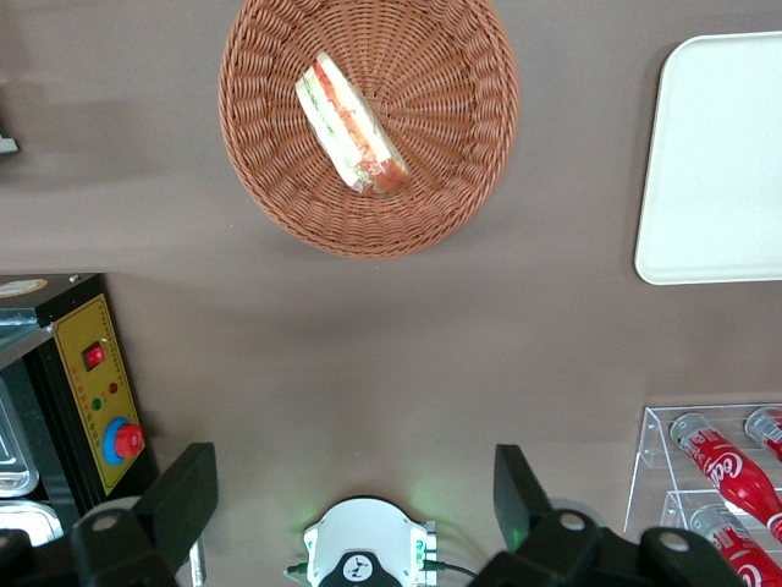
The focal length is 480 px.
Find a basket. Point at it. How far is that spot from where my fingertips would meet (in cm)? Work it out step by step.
Where the fingertips would meet: at (359, 451), depth ≈ 16.3 cm
Basket: at (433, 66), depth ≈ 48.4 cm
Ahead = object depth - fingertip depth = 48.4 - 16.3 = 32.1 cm
Right of the fingertips ≈ 5.2 cm
Down from the fingertips ≈ -29.1 cm
Distance = sqrt(ahead^2 + right^2 + down^2) = sqrt(32.1^2 + 5.2^2 + (-29.1)^2) = 43.6 cm
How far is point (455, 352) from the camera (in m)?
0.622
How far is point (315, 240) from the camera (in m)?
0.508
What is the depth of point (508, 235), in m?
0.563
